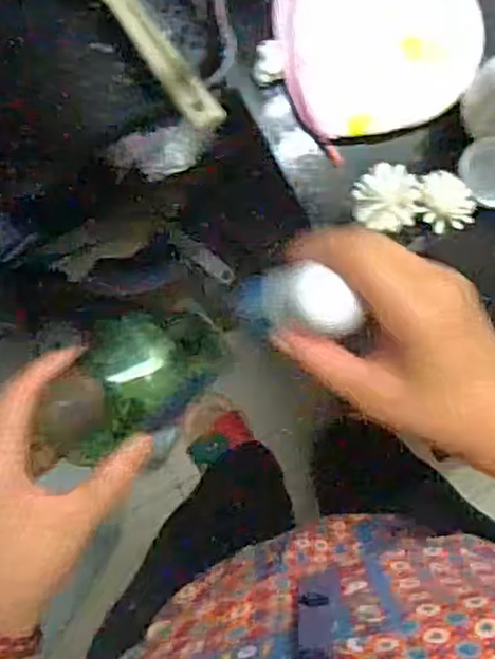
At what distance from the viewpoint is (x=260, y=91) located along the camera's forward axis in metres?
0.608

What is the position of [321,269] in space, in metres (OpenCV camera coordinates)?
(0.036, -0.029, 0.334)

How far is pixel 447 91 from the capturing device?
23.38 inches

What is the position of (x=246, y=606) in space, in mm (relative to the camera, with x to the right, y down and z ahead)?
(3, 129, 364)

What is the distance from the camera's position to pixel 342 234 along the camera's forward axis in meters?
0.328

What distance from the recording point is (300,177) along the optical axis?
0.624 m

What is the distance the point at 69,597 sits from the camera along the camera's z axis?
1125 millimetres

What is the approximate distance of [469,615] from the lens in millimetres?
297

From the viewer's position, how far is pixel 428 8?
23.21 inches

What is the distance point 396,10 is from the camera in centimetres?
59.3

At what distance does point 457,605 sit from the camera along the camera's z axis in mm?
306

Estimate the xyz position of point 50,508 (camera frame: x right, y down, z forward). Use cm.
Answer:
(-9.4, 8.6, 38.6)
